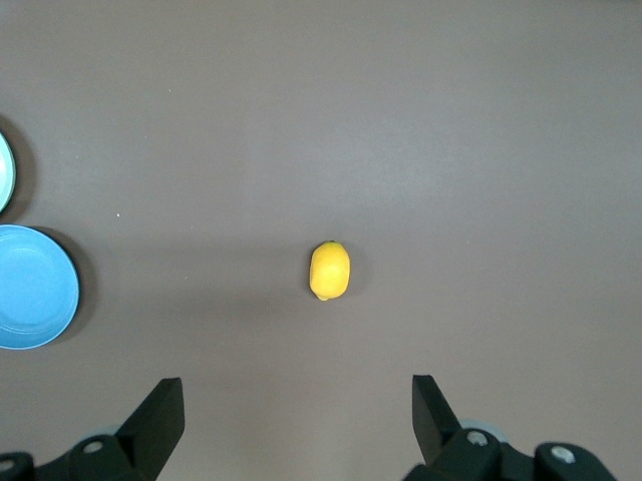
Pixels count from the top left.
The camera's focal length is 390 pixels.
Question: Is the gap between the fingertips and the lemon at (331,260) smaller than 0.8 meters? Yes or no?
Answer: Yes

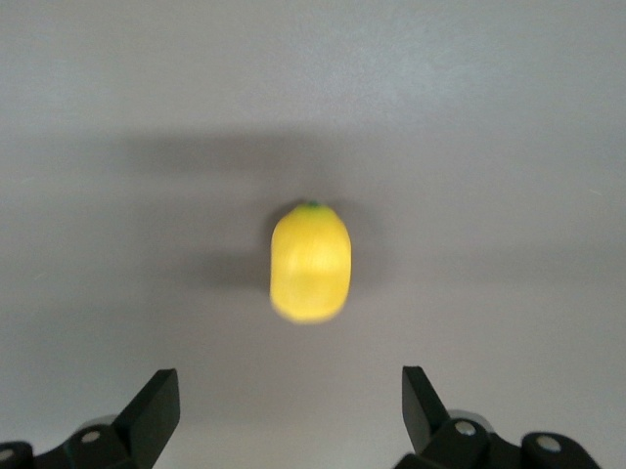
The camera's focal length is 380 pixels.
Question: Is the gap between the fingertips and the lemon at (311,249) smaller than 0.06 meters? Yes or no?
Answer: No

